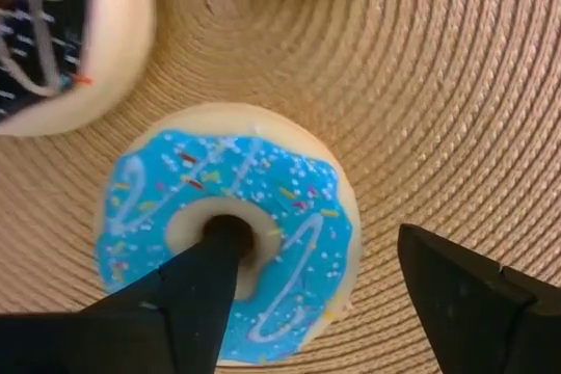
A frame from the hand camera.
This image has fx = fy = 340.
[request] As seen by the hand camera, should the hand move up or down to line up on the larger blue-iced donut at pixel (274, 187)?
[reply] Up
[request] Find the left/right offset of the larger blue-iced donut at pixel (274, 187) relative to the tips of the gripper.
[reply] Left: 16 mm
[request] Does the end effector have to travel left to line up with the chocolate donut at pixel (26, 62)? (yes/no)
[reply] Yes
